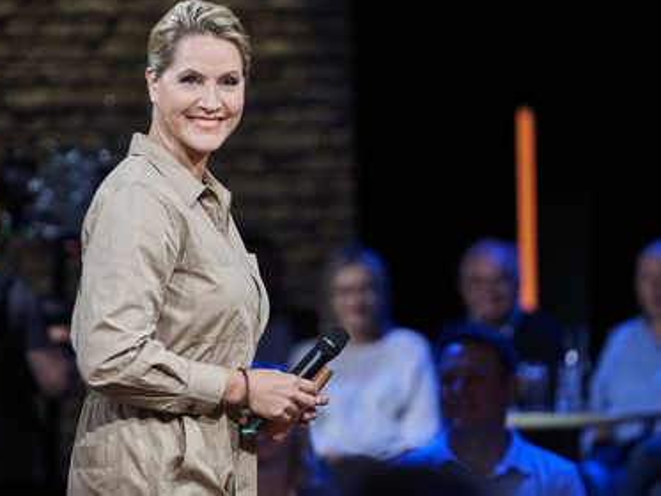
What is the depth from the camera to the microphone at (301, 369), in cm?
695.0
